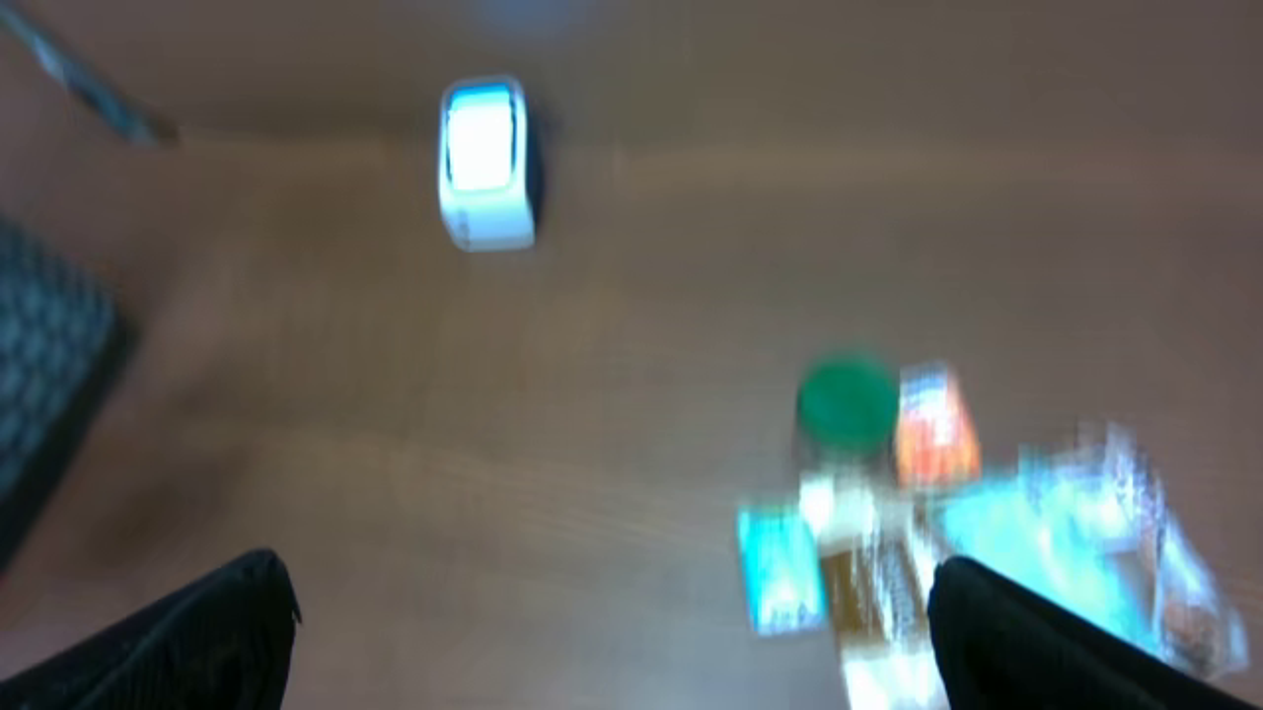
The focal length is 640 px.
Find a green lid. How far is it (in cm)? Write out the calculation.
Pixel: (849, 391)
Edges: (799, 390), (897, 414)
Span in the image = sqrt((897 - 799)**2 + (414 - 390)**2) = 101 px
True span ~ 6.3 cm
Distance = focal length * true span / span in the image = 640 * 6.3 / 101 = 39.9 cm
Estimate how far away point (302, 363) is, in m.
0.638
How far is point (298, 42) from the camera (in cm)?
70.5
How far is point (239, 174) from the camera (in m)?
0.808
